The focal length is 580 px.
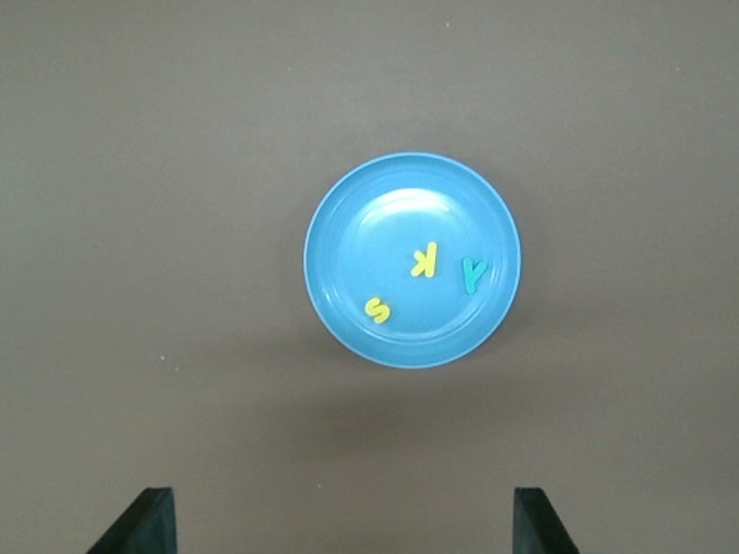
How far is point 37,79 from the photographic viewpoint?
0.540 metres

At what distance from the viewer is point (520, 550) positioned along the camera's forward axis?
13.8 centimetres

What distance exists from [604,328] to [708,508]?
0.715 feet

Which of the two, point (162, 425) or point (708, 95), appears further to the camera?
point (162, 425)

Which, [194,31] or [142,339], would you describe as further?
[142,339]

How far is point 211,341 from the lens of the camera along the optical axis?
0.563 metres

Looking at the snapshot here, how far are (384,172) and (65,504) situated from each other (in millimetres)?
466

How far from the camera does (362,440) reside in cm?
56.9

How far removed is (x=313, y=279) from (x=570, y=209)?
0.250 m

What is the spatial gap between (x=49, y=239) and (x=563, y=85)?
19.96 inches

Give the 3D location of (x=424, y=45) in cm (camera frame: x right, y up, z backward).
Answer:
(5.0, 21.1, -52.3)

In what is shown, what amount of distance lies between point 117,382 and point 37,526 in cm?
18.0

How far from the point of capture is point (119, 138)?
54.3cm

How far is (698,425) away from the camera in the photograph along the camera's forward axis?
0.554 metres

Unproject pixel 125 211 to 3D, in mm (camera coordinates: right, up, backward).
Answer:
(-233, 63, -551)

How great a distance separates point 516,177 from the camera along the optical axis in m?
0.534

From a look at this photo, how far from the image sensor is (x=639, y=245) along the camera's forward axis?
1.760ft

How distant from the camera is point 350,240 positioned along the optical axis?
0.537 meters

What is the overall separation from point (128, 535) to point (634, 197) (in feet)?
1.716

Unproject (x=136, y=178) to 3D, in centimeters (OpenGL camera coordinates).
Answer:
(-22.0, 9.3, -54.7)

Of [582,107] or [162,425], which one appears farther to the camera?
[162,425]
